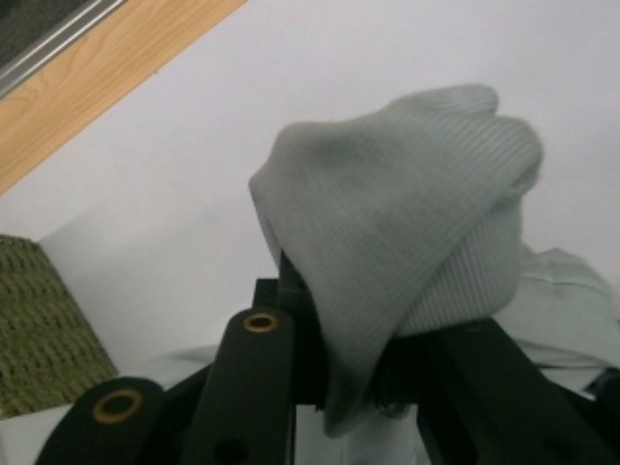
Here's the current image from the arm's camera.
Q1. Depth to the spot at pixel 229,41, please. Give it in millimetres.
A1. The camera is separated from the spot at pixel 229,41 by 371 mm.

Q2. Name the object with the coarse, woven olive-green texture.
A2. Probably a woven basket

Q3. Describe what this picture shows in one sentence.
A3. A black gripper holds a bunched-up piece of grey-green ribbed fabric above a white surface, with more pale fabric below and a woven green item at the left edge.

